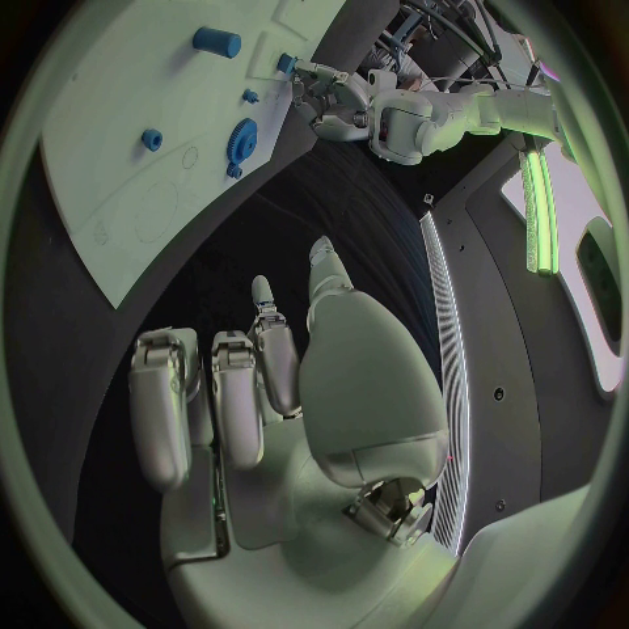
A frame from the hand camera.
1. Okay, how far behind the point at [299, 133] does the point at [336, 176] sit (feet)? Return JSON.
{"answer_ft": 3.0}
2. what is distance of the point at [367, 248] to the camera
I need it in feet. Return JSON.
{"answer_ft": 4.0}
3. What's the 3D distance the point at [336, 176] to the point at [186, 155] (feet)? Return JSON.
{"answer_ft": 5.0}
4. Is the point at [408, 193] farther from the camera than the point at [416, 281], or is it the other way around? Return JSON.
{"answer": "point at [408, 193]"}
5. What's the distance from my viewpoint to the point at [399, 254] (feet)? Return JSON.
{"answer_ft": 5.0}
